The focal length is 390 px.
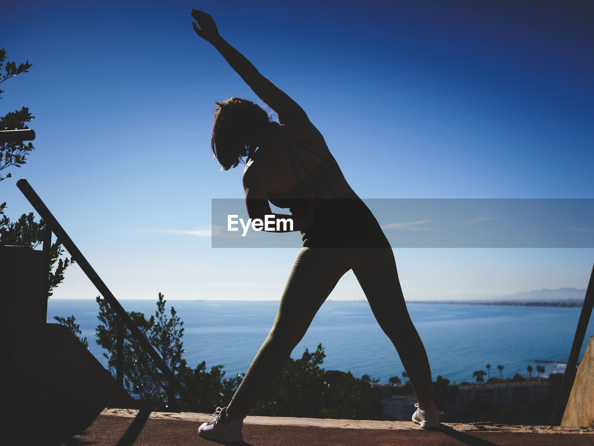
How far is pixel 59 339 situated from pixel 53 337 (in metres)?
0.06

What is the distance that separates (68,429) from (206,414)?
830 millimetres

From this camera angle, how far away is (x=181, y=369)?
8.17m

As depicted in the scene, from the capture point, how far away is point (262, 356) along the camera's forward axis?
6.29ft

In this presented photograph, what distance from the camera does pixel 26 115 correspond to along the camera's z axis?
4.97 m

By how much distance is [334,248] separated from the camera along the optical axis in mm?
1974

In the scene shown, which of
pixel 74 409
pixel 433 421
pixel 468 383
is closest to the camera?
pixel 433 421

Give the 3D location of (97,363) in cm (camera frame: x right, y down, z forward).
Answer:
(-150, 106, 303)

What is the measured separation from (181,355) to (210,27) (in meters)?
7.78

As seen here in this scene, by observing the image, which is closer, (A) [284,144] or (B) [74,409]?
(A) [284,144]

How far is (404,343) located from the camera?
209 cm

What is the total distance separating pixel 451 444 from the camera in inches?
79.3

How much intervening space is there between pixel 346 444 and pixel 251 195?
4.58ft

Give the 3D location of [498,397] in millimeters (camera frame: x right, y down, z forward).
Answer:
(20745, 17960, 39862)

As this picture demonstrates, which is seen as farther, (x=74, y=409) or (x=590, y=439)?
(x=74, y=409)

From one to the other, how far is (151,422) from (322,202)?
1710mm

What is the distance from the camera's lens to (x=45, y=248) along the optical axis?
279 cm

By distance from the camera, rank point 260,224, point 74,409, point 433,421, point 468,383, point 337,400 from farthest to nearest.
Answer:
point 468,383 → point 337,400 → point 74,409 → point 433,421 → point 260,224

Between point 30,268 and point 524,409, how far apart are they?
28.6 m

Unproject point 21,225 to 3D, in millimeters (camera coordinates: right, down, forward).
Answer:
(-3262, 23, 4801)

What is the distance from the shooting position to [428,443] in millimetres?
2025

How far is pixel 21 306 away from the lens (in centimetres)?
244

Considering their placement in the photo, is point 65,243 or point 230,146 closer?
point 230,146
